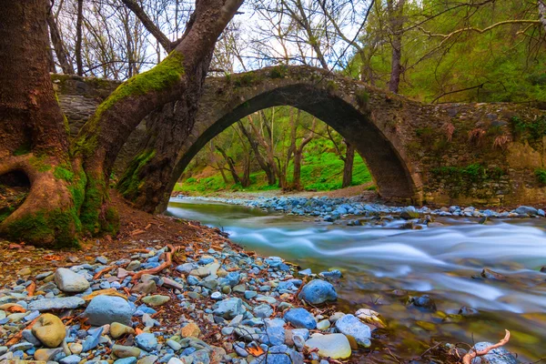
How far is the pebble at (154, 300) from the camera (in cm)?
170.2
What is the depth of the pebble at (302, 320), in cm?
187.2
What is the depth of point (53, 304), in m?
1.416
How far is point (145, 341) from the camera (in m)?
1.297
